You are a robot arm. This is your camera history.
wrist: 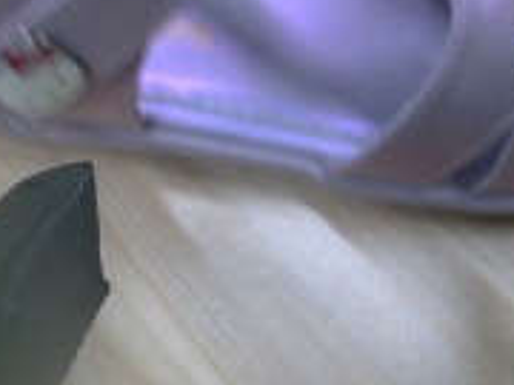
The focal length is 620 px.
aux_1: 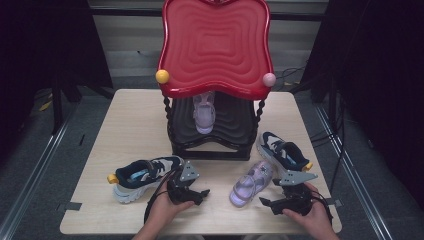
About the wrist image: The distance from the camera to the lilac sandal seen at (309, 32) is 13.5 centimeters.
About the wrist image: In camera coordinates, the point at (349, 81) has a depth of 13.1 centimeters.
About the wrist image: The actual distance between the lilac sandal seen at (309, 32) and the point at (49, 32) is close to 5.9 centimeters.
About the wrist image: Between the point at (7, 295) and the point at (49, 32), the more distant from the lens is the point at (49, 32).
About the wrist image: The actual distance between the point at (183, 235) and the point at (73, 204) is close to 4.9 centimeters.
